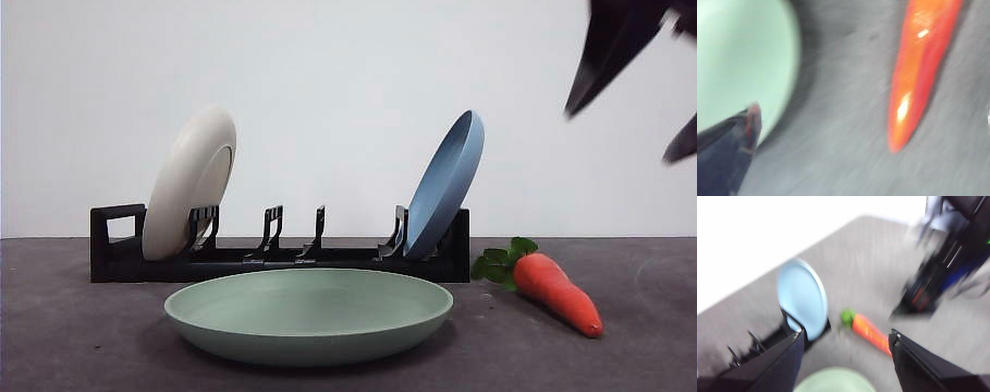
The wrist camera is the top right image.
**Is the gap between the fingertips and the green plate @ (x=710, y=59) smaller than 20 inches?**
yes

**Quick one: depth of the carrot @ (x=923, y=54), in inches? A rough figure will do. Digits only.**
10

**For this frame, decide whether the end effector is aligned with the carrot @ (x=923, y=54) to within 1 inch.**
no

